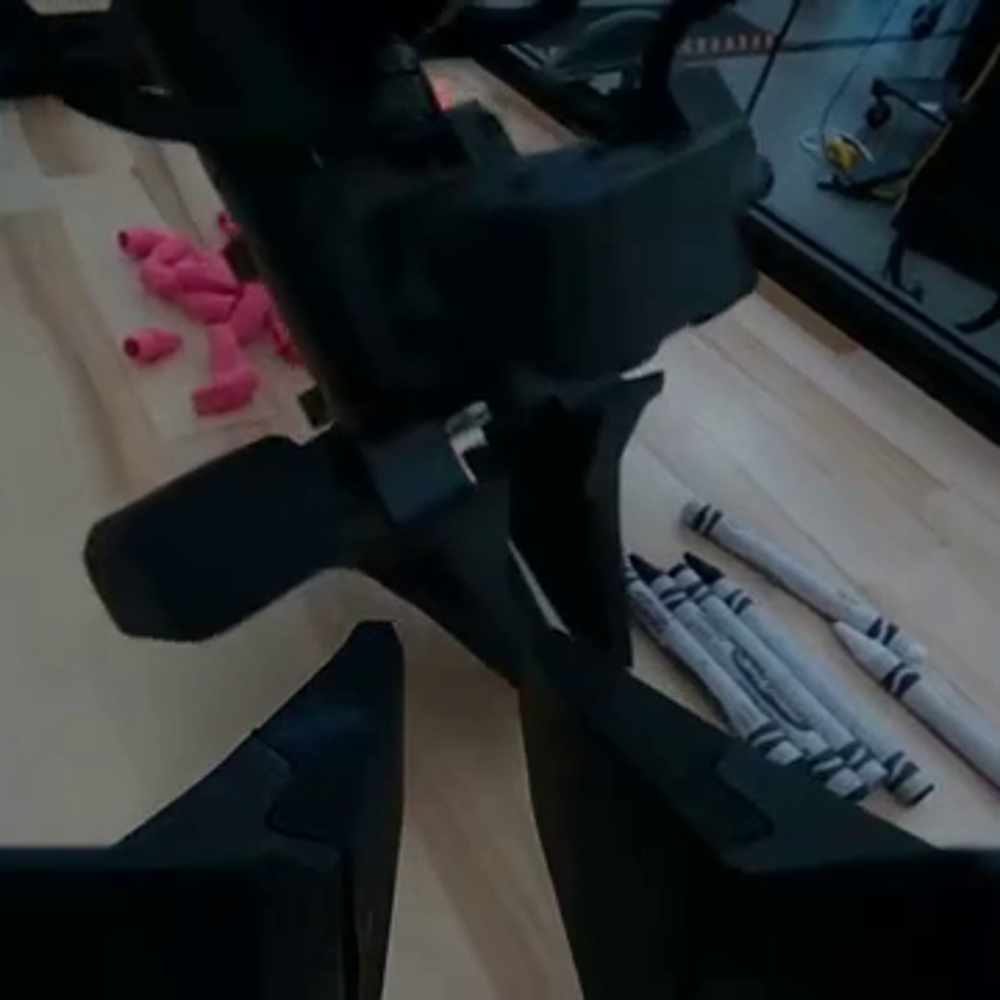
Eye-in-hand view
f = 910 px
Would a 290 mm advance of the TCP along its approach vector fall short of the grey crayon located at (823, 595)?
Answer:
nope
Left or right: which way must the jaws travel to line up with the grey crayon located at (823, 595)?
Answer:
right
